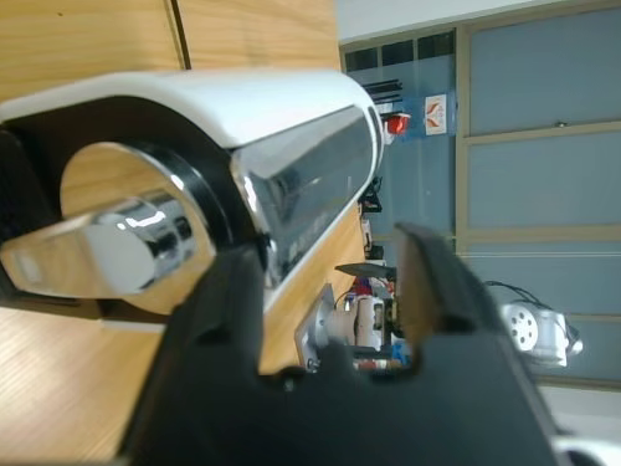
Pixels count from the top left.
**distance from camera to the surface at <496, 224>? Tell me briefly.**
Around 234.6 centimetres.

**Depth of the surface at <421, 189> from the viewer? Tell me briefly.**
240.1 centimetres or so.

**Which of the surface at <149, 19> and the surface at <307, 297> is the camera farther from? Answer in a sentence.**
The surface at <307, 297> is further.

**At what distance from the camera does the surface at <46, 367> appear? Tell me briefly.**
Depth: 25.9 centimetres.

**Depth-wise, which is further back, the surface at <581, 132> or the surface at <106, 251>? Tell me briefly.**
Probably the surface at <581, 132>.

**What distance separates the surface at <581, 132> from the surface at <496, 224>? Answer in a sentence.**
That's roughly 66.5 centimetres.

